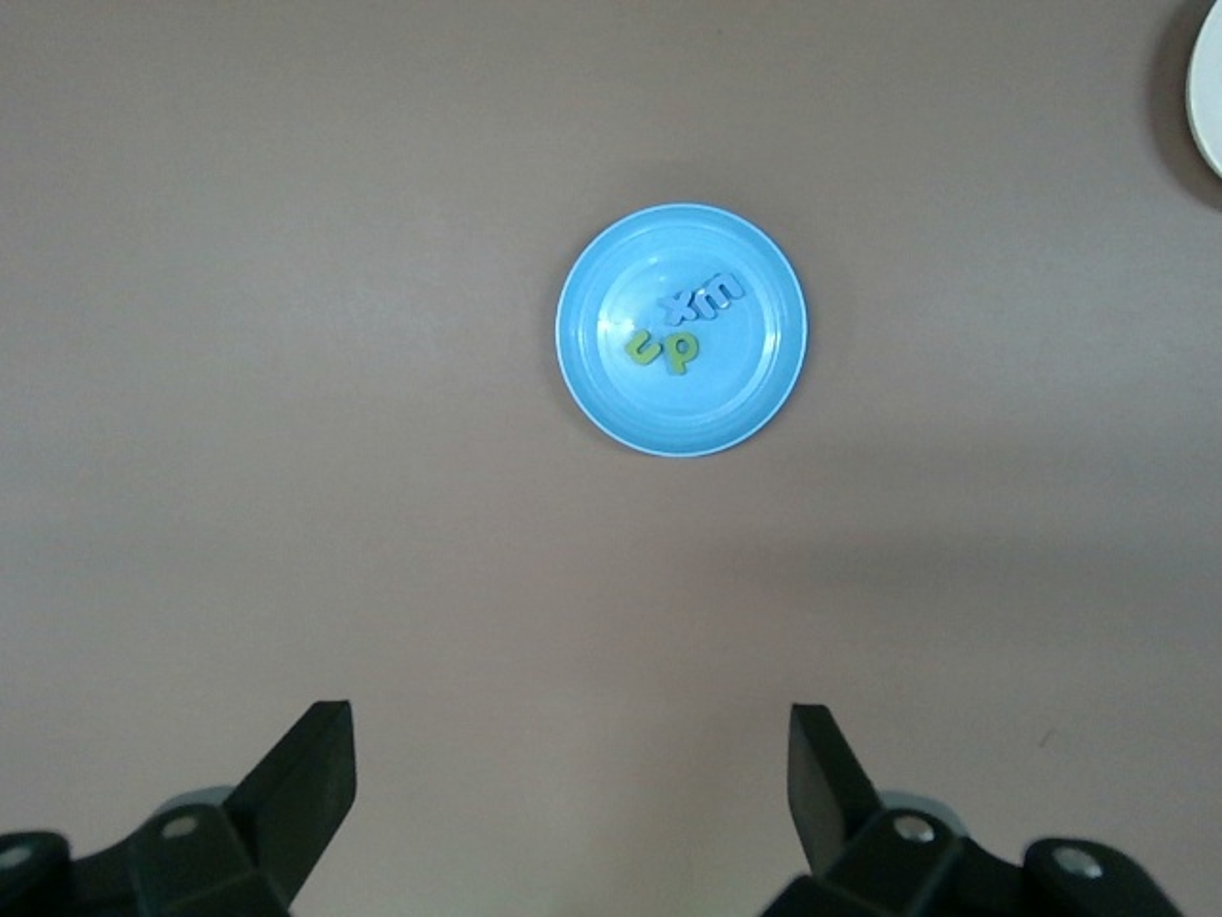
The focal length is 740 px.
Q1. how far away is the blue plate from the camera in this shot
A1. About 60.0 centimeters.

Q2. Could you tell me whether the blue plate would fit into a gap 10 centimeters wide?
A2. No.

